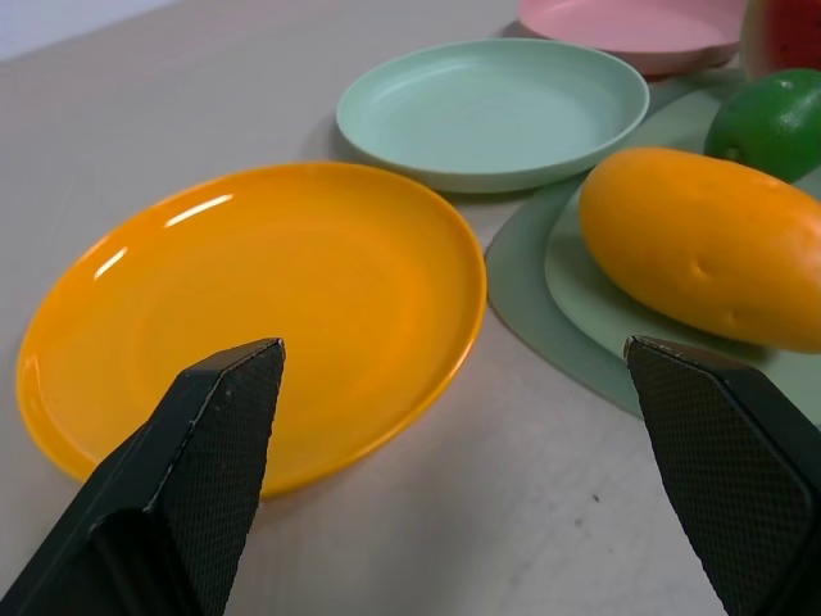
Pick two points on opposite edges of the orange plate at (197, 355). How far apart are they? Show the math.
True span ≈ 18.8 cm
Opposite edges: (27, 424), (477, 244)
Apparent span = √((477 - 27)² + (424 - 244)²) = 485 px
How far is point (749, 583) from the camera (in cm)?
6.6
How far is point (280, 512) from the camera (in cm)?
17.3
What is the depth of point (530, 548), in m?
0.154
